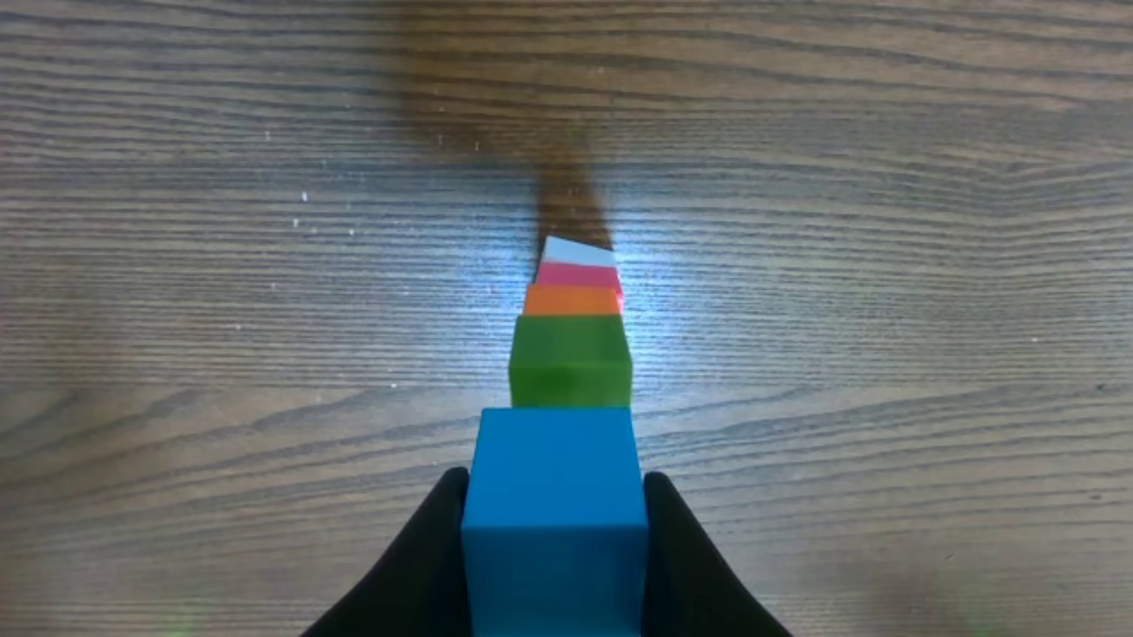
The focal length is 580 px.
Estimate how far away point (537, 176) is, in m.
0.206
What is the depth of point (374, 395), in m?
0.239
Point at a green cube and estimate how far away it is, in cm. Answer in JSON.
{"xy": [572, 365], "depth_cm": 12.1}
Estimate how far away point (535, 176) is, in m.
0.206
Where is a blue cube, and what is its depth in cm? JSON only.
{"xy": [553, 528], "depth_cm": 7.9}
